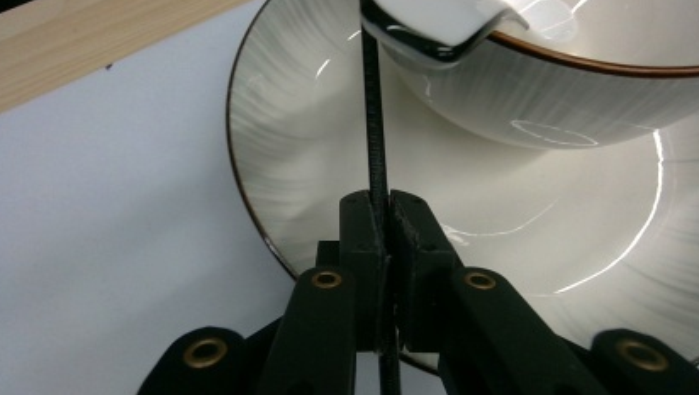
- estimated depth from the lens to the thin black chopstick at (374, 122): 0.10 m
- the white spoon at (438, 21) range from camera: 0.05 m
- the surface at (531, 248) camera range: 0.13 m
